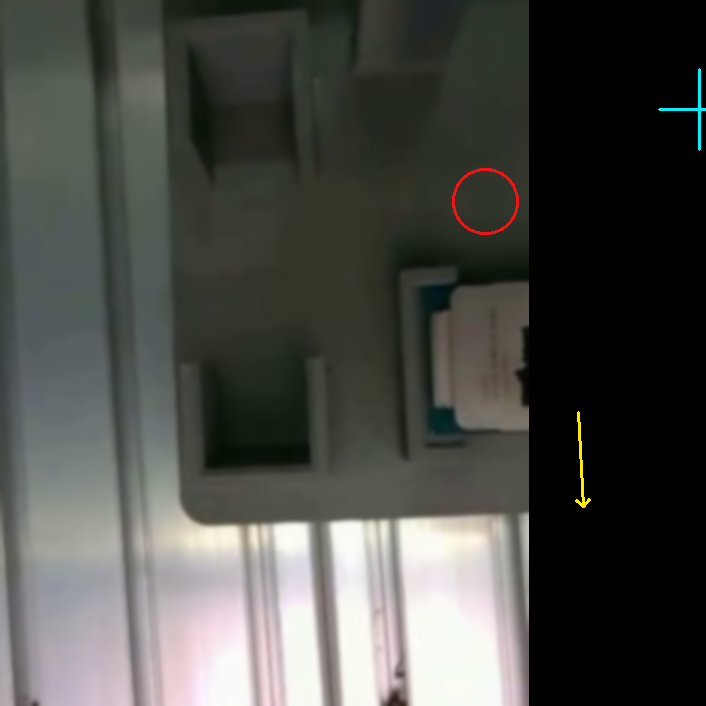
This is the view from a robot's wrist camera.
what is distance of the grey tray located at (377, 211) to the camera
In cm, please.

The depth is 22.7 cm.

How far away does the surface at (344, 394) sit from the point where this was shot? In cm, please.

Maybe 22.2 cm.

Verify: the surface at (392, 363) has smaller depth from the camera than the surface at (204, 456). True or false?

False

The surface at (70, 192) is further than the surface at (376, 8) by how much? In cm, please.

My estimate is 4.1 cm.

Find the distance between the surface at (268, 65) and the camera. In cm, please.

That's 21.2 cm.

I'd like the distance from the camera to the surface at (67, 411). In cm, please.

The depth is 23.3 cm.

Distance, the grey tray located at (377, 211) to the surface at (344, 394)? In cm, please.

5.9 cm or so.

